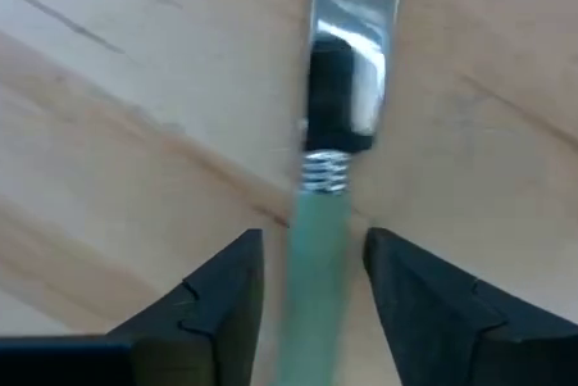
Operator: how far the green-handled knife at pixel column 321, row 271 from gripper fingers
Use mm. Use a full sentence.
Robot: The straight-line distance between the gripper tips and the green-handled knife at pixel column 321, row 271 is 13 millimetres.
